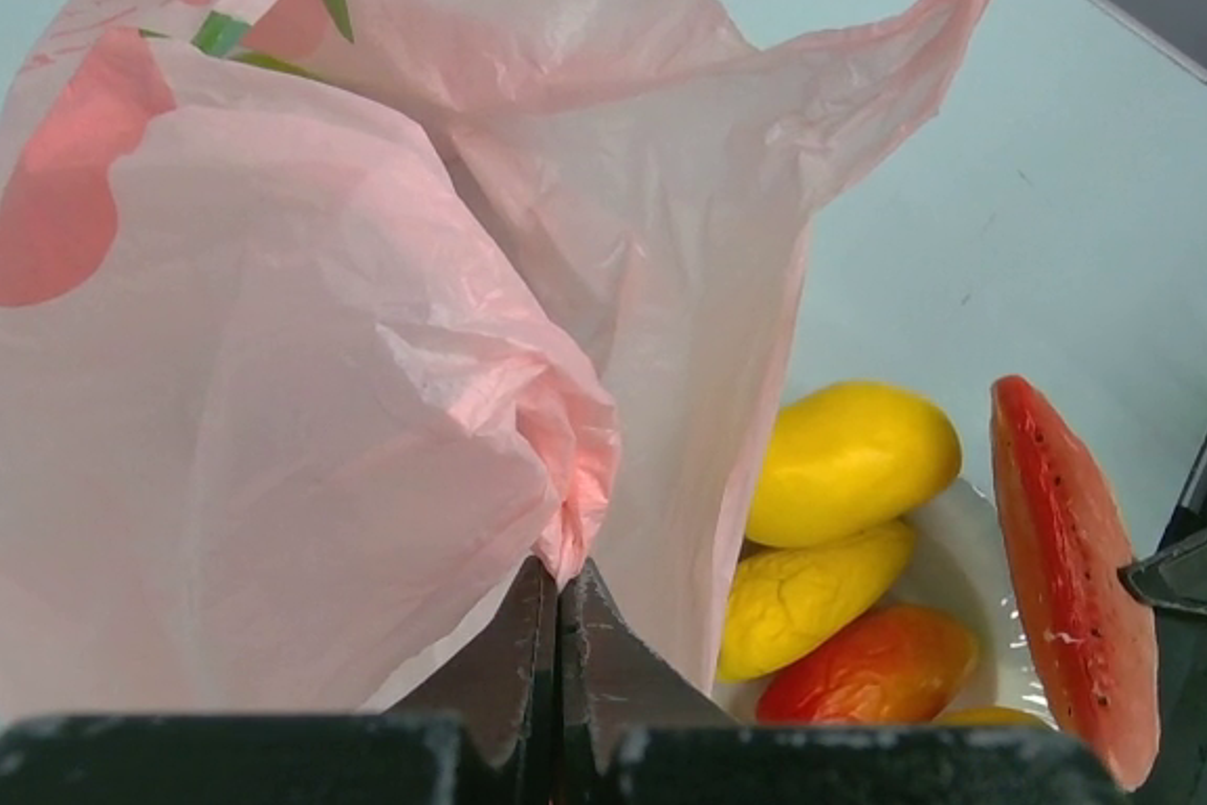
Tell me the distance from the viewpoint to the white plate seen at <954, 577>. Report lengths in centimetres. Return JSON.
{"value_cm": 39.1}
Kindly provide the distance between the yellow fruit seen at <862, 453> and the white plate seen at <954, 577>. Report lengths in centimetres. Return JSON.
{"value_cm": 10.5}
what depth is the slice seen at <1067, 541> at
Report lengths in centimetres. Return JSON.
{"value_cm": 29.9}
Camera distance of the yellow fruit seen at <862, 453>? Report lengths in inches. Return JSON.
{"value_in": 13.1}
